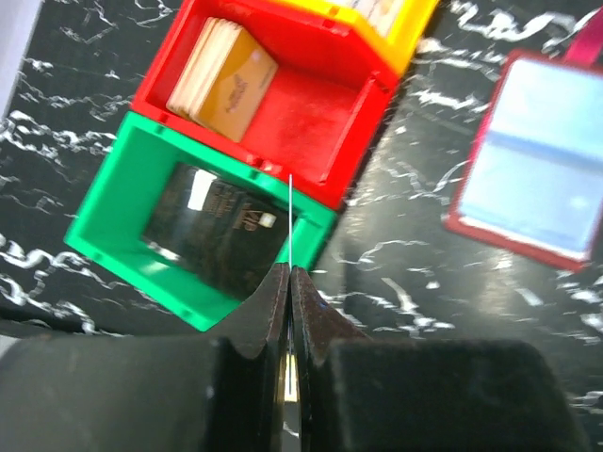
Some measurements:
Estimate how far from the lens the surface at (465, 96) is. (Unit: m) 0.313 meters from the camera.
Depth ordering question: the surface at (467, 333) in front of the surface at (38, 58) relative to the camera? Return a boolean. true
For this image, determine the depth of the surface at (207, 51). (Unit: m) Approximately 0.311 meters.
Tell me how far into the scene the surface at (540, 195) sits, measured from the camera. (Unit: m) The surface at (540, 195) sits about 0.284 meters away.
